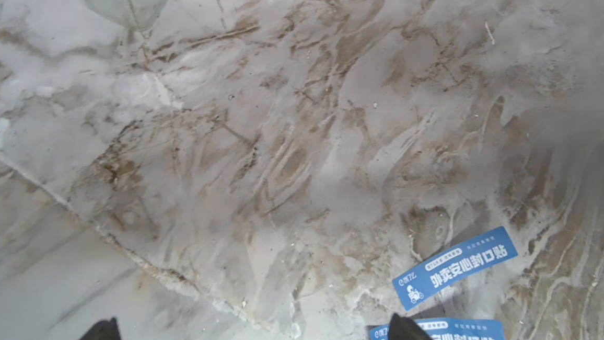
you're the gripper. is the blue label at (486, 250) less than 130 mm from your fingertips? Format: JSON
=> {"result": false}
